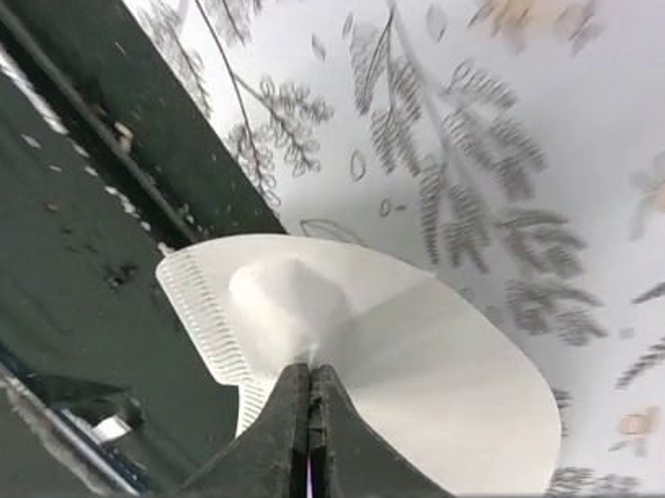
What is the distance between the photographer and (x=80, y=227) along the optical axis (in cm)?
16.5

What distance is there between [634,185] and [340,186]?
7.5 cm

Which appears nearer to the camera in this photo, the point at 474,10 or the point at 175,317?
the point at 474,10

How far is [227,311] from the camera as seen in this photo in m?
0.163

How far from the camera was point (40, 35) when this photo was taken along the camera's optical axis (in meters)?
0.150

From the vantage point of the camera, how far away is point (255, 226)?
171 millimetres

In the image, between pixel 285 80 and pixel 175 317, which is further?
pixel 175 317

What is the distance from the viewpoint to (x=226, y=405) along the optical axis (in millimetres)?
185

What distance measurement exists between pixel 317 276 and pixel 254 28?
5.9 centimetres

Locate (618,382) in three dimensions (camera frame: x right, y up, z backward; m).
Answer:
(0.085, -0.040, -0.188)

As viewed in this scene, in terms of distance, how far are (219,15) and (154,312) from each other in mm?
78

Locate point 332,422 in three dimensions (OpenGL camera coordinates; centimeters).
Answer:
(0.0, -2.9, -10.5)

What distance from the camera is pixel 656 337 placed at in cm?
18.3

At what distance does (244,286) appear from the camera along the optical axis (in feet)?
0.521

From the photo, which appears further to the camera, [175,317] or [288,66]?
[175,317]

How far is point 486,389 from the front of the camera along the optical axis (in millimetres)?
170

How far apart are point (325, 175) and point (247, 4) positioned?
4.3 cm

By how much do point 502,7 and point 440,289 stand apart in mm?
67

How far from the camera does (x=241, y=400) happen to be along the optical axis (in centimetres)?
18.1

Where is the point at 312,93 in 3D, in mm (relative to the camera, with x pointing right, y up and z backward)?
(-5, 37, -156)

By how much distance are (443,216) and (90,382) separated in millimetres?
110
